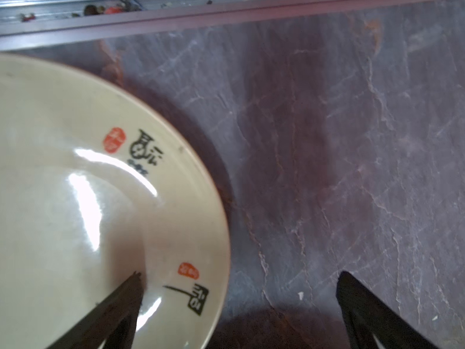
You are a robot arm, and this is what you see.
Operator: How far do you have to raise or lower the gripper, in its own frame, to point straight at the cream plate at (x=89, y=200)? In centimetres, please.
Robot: up 3.6 cm
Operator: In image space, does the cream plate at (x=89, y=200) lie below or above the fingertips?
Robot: above
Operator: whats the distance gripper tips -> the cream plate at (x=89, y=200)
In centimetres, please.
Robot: ~7.8 cm
